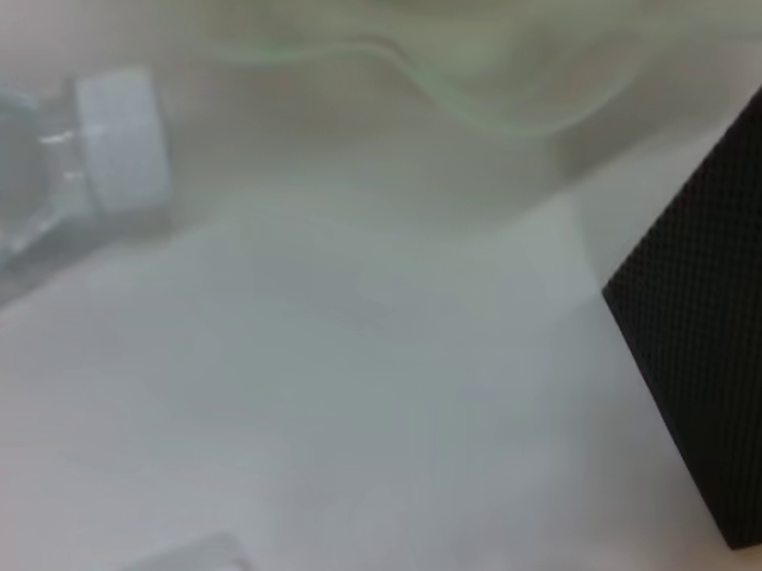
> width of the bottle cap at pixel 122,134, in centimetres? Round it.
approximately 2 centimeters
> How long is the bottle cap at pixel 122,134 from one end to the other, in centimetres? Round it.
approximately 4 centimeters
